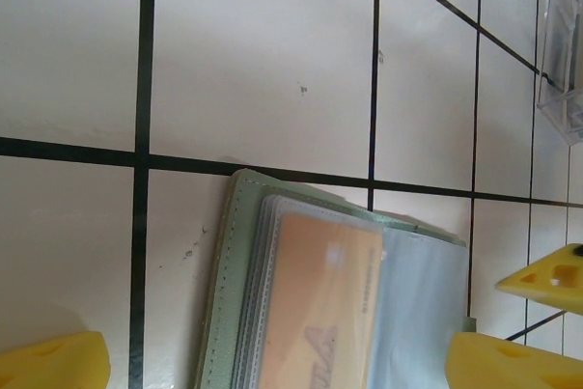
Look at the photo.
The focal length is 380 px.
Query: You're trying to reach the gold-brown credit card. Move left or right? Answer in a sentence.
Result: From the hand's current position, the gold-brown credit card is to the right.
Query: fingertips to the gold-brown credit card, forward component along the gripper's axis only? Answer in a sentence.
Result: The along-axis distance from the fingertips to the gold-brown credit card works out to 3.1cm.
